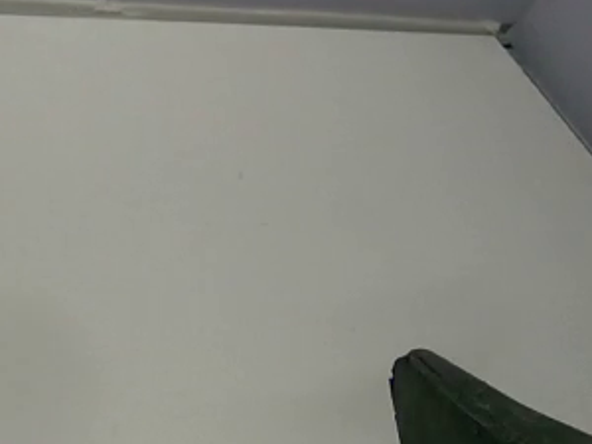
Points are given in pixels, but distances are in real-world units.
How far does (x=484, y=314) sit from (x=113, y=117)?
334mm

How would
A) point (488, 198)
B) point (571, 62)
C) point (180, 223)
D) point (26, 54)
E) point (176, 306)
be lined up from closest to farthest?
1. point (176, 306)
2. point (180, 223)
3. point (26, 54)
4. point (488, 198)
5. point (571, 62)

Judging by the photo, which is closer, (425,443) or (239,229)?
(425,443)

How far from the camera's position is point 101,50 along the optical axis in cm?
64.8

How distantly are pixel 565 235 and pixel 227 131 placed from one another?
0.34m

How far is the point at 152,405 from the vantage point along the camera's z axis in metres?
0.45

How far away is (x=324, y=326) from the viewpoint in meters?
0.55

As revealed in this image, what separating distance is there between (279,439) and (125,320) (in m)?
0.12

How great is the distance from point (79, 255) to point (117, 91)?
17.7cm

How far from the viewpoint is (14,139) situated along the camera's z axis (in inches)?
21.24

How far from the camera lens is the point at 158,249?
53.0cm

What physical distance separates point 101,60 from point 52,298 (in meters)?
0.25

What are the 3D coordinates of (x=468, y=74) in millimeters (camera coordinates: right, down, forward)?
(188, -162, 889)

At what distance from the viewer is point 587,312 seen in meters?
0.70

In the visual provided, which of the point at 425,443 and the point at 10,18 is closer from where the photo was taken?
the point at 425,443

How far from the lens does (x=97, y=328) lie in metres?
0.47

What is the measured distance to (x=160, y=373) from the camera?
46.8cm

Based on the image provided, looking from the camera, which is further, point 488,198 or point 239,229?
point 488,198

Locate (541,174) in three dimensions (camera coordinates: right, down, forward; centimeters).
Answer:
(24.6, -4.6, 81.5)

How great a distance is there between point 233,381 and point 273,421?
35mm

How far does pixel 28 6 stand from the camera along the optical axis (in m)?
0.65

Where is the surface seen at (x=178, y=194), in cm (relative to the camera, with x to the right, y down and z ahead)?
(-8.8, -2.0, 57.3)

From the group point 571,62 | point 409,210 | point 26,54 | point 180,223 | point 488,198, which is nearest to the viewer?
point 180,223
